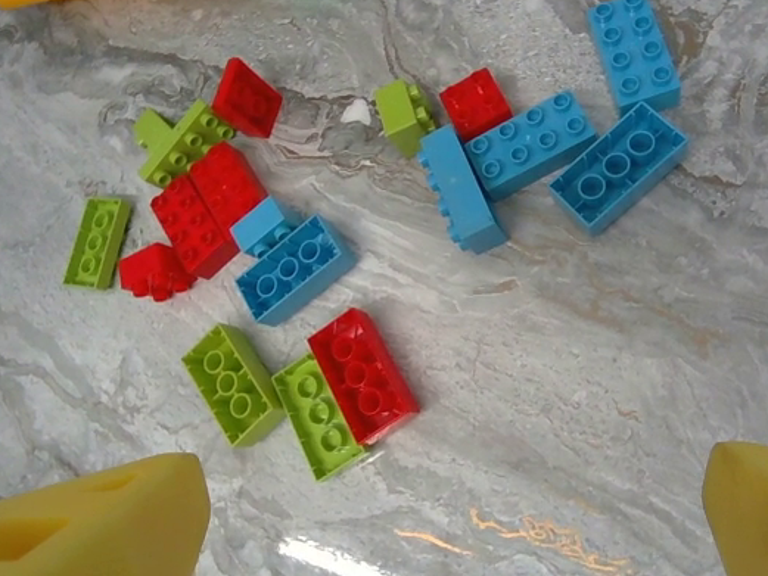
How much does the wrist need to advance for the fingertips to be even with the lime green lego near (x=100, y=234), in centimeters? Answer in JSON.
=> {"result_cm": 29.3}
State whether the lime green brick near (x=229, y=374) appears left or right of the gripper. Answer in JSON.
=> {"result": "left"}
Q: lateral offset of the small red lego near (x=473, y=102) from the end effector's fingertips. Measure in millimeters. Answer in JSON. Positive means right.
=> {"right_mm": 14}
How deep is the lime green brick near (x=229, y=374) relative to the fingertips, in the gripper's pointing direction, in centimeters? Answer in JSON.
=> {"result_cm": 19.6}
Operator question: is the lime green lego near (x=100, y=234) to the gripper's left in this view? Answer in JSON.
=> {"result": true}
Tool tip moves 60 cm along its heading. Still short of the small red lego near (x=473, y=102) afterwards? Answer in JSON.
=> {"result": false}
